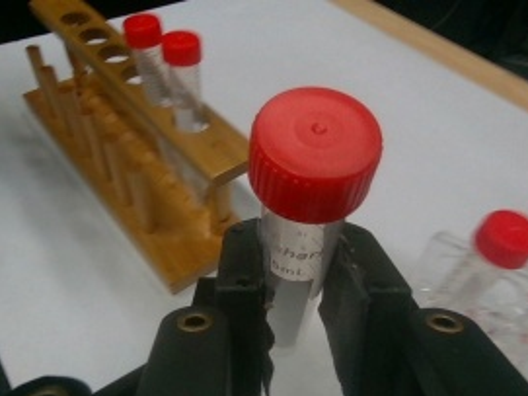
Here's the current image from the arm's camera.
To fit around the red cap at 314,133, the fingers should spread 0.016 m.
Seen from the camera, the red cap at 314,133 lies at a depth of 0.052 m.
